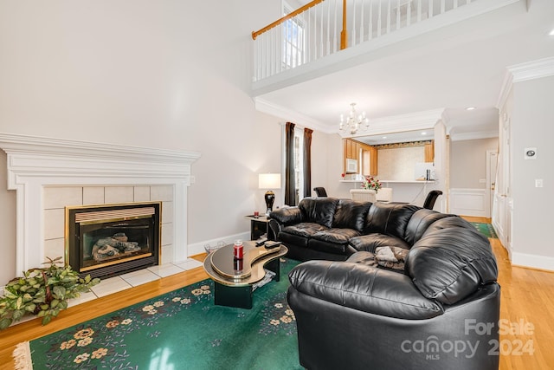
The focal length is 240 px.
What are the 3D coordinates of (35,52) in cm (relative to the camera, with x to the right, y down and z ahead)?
(-241, -132, 241)

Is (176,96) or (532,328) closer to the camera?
(532,328)

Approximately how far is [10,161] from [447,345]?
3.55m

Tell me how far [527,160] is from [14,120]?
6.13m

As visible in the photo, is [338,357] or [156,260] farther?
[156,260]

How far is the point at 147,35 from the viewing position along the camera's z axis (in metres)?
3.23

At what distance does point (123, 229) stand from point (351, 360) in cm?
308

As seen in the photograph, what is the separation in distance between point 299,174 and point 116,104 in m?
4.11

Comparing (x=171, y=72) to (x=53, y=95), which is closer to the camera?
(x=53, y=95)

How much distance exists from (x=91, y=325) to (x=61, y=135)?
1.95 meters

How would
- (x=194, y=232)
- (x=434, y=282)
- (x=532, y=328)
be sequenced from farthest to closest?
1. (x=194, y=232)
2. (x=532, y=328)
3. (x=434, y=282)

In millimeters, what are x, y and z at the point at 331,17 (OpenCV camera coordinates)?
(1441, -4379, 6352)

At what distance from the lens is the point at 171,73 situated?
3.49 metres

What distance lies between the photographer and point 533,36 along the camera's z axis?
109 inches

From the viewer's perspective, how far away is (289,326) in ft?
6.43

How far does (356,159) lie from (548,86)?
14.3 feet

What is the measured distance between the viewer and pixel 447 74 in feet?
12.0

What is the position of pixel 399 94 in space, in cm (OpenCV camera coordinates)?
(225, -167, 445)

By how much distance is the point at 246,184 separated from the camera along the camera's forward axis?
4.64m

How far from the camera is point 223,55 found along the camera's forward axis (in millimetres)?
4191

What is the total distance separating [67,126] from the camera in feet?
8.61

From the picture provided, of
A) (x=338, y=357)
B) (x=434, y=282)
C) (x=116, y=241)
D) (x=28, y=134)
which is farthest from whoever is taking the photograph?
(x=116, y=241)

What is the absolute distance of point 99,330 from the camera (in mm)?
1908
